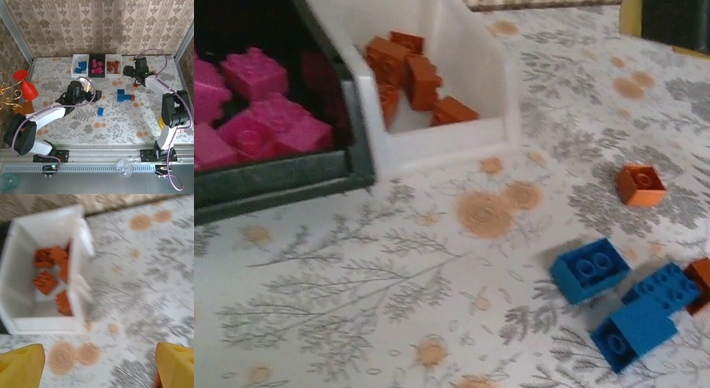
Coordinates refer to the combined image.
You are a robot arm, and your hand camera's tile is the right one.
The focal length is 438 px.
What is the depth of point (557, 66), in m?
0.491
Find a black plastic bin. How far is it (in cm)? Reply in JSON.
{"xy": [262, 187], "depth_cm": 25.4}
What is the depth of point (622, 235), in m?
0.363
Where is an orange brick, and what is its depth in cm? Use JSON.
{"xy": [640, 185], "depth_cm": 37.5}
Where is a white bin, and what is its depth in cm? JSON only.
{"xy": [454, 144], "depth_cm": 31.7}
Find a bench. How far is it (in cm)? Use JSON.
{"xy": [319, 313], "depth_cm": 25.6}
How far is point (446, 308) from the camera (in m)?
0.280
